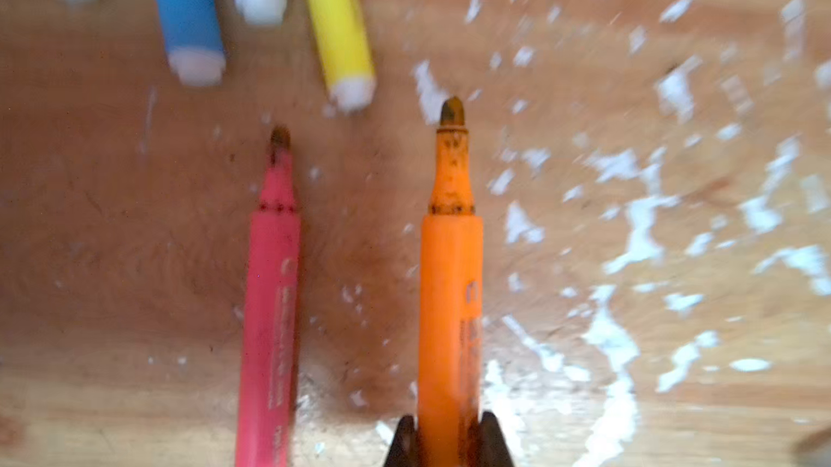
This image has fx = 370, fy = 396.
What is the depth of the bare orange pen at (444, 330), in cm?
8.0
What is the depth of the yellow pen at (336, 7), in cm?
11.1
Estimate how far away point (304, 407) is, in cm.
13.0
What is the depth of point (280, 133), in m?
0.117
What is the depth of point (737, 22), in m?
0.147
